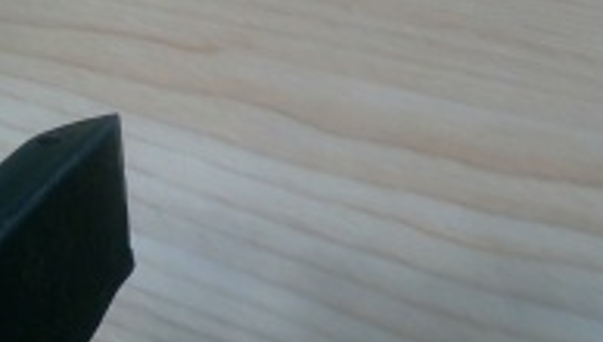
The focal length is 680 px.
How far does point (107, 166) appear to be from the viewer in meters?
0.09

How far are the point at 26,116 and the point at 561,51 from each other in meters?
0.14

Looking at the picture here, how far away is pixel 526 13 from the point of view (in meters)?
0.19

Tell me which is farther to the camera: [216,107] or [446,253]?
[216,107]

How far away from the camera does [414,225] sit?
5.94 inches

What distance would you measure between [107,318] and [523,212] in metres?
0.09

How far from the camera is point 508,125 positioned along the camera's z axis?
165 millimetres

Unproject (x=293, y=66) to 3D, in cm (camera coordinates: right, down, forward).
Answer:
(-0.2, -2.8, 18.1)

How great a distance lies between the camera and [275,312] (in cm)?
14.1

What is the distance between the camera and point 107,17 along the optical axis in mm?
198

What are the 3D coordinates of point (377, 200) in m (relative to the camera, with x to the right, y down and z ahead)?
(0.018, 0.007, 0.155)

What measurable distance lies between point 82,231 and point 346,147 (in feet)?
0.29

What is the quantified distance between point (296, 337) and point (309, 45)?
0.08m

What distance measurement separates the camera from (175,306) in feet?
0.47

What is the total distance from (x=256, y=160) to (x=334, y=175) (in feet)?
0.06

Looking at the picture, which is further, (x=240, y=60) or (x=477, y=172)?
(x=240, y=60)

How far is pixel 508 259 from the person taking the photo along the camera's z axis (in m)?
0.14

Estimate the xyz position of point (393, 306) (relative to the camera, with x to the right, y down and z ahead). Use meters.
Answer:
(0.019, 0.027, 0.140)

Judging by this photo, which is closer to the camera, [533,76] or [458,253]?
[458,253]

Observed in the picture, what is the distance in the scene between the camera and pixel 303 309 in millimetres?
141

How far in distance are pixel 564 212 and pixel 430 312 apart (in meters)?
0.04
